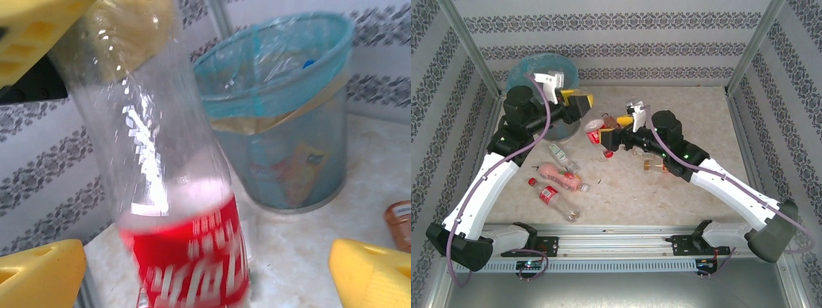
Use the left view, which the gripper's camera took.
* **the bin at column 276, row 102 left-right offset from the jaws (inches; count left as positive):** -3.4
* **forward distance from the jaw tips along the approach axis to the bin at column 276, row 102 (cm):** 23.9
